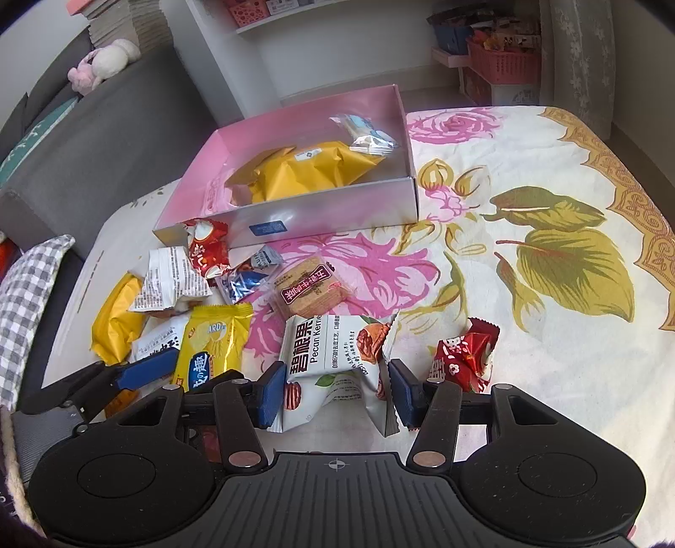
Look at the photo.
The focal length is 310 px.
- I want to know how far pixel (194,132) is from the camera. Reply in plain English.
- From where the picture was taken, pixel (194,132) is about 33.9 inches away.
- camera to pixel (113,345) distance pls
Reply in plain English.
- The distance between the lens and pixel (113,345) is 8.9 inches.
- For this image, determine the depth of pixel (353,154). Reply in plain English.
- Pixel (353,154) lies at roughly 9.8 inches from the camera.
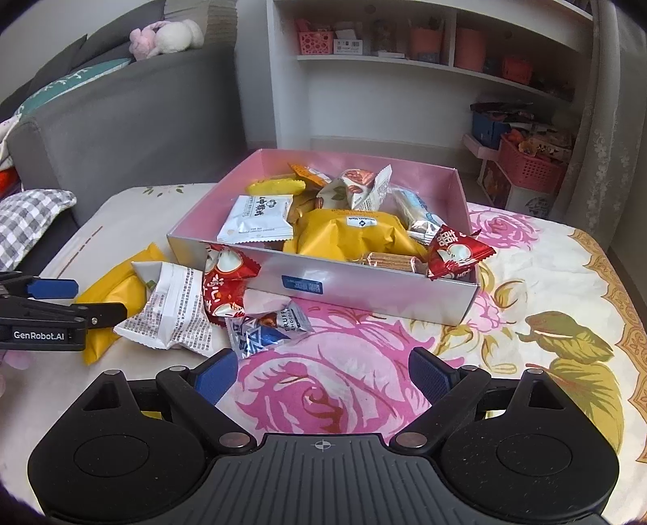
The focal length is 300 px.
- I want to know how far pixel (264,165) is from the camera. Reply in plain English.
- From where the picture was taken, pixel (264,165) is about 14.4 inches away.
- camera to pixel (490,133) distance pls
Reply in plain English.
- The distance between the lens and pixel (490,133) is 31.5 inches.
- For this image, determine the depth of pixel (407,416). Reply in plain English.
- Pixel (407,416) lies at roughly 6.5 inches from the camera.
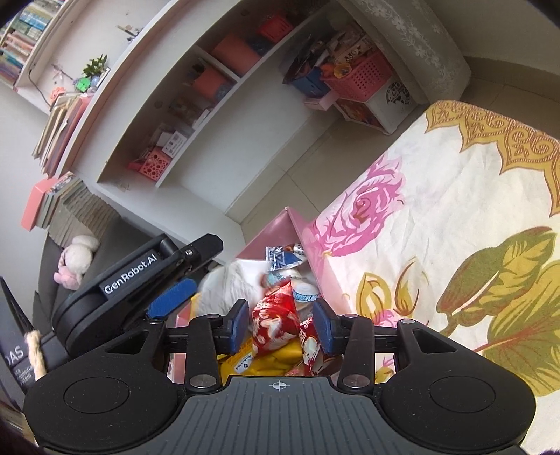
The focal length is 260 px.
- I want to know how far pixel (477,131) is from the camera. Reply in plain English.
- From where the picture was taken, pixel (477,131) is about 7.4 inches away.
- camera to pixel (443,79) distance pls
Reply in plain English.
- The distance between the lens and pixel (443,79) is 18.8 inches.
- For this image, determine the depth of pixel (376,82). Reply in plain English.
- Pixel (376,82) lies at roughly 25.0 inches from the camera.
